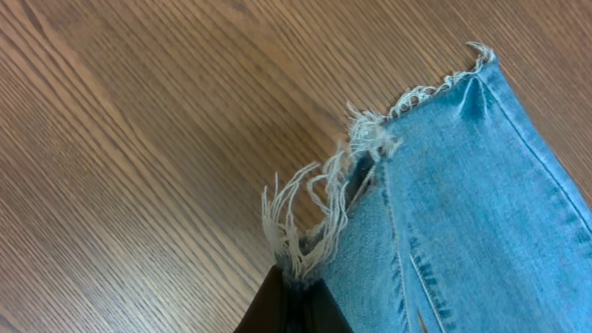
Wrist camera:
[request] Can you tell how far pixel [345, 74] is from the camera, in centimeters? Just the number.
[reply] 24.8
[request] i need the depth for pixel [365, 199]
Use centimeters. Just the number.
[reply] 24.7
[request] distance camera pixel [28, 31]
Use centimeters. Just the number.
[reply] 23.6
[request] What's the depth to pixel [253, 126], in centimeters? Just the number.
[reply] 24.6
[request] Let me check the distance from pixel [555, 232] to pixel [449, 54]. Use centimeters. Just the number.
[reply] 16.7
[request] Camera distance of pixel [555, 232], in centimeters? Just the number.
[reply] 25.9
[request] Distance of pixel [126, 122] from camera < 59 centimeters? Reply YES or NO.
[reply] YES
[request] Judging from the image, how far is pixel [28, 31] from pixel [345, 74], in centimeters? Just the number.
[reply] 23.6
